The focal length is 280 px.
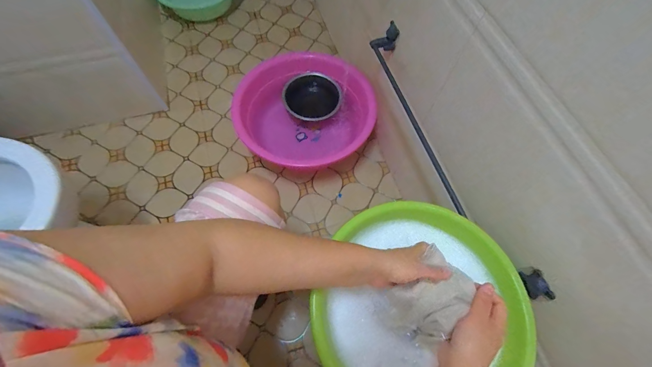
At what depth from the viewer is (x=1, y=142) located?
0.565m

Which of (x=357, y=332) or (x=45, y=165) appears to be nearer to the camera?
(x=357, y=332)

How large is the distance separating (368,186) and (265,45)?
73.9cm

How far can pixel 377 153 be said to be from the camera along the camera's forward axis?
3.287 ft

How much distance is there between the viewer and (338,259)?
1.272 feet

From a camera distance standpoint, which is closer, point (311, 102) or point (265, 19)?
point (311, 102)

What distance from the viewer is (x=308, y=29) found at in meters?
1.210

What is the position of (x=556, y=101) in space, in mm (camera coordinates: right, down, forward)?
(311, -110, 381)

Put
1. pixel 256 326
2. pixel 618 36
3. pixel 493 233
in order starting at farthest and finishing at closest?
pixel 256 326 → pixel 493 233 → pixel 618 36

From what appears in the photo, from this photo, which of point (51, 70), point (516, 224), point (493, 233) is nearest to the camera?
point (516, 224)

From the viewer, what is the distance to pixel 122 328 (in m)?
0.232

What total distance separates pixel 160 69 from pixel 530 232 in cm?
138.2

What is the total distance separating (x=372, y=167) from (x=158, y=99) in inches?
32.34

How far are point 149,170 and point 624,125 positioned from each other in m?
1.129

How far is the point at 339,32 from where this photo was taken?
1.147 m

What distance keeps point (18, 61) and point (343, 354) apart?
114.3 cm

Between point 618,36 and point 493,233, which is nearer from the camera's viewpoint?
point 618,36

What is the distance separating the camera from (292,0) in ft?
4.168

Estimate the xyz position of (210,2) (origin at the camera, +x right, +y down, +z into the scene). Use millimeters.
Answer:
(-467, -727, 1135)

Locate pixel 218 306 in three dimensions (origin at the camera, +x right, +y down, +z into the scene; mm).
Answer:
(-164, 187, 428)

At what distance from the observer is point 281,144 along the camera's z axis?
3.300 feet

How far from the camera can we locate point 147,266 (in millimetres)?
274

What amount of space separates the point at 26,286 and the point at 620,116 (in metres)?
0.575
